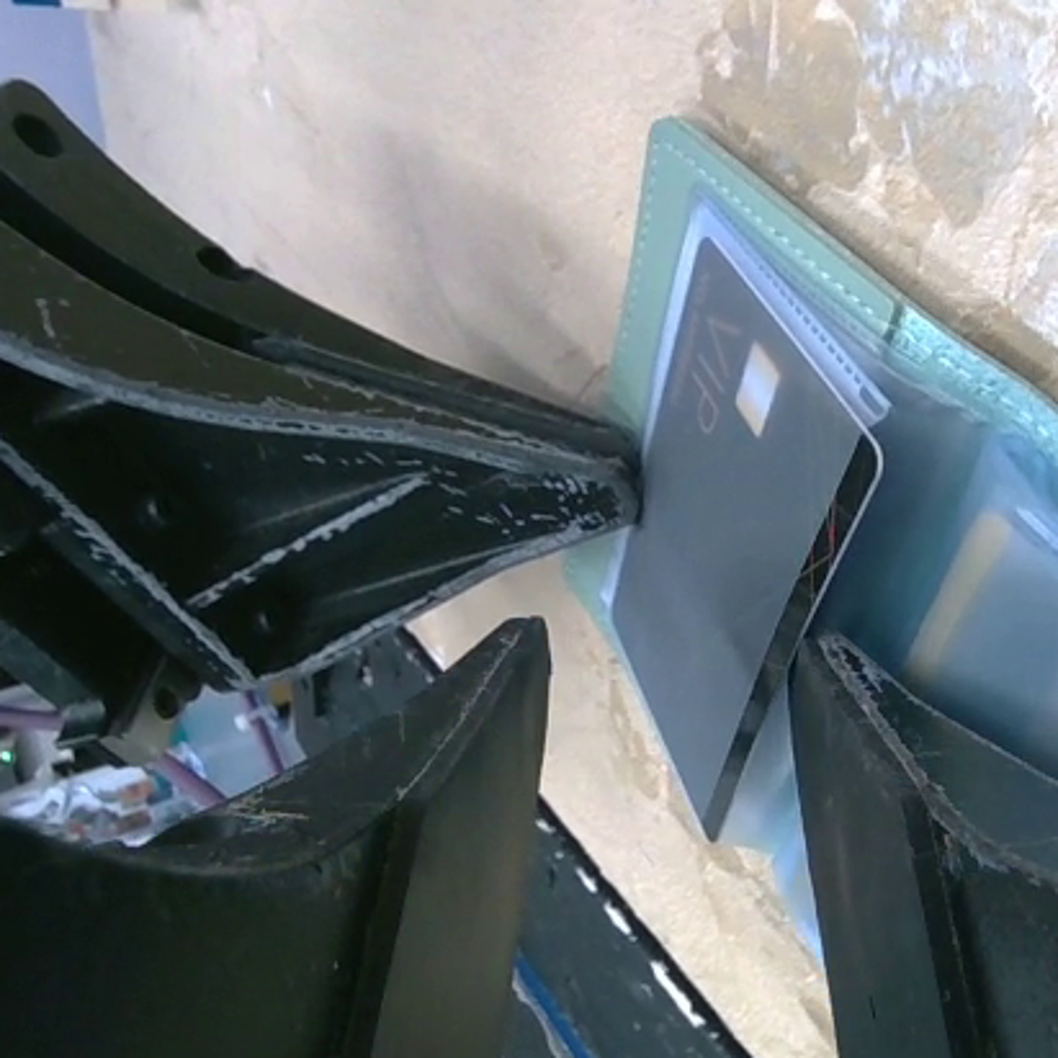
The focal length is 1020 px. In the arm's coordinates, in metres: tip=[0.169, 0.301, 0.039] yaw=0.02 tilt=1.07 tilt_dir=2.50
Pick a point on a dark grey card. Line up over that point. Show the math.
Dark grey card: at (750, 451)
Spot straight below the gripper: (739, 619)
Gap right in the picture ≈ 0.002 m
Gap up in the picture ≈ 0.027 m
Picture right, in the arm's axes = (cos(yaw), sin(yaw)) = (cos(0.02), sin(0.02)) = (1.000, 0.020)
Picture up, in the arm's axes = (-sin(yaw), cos(yaw)) = (-0.020, 1.000)
Move = gap right × picture right + gap up × picture up = 0.002 × (1.000, 0.020) + 0.027 × (-0.020, 1.000) = (0.001, 0.027) m
New position = tip + move = (0.169, 0.301) + (0.001, 0.027) = (0.170, 0.328) m
Distance to move = √(0.001² + 0.027²) = 0.027 m
Lined up to begin with (within 0.02 m)? 0.027 ≥ 0.02, so no
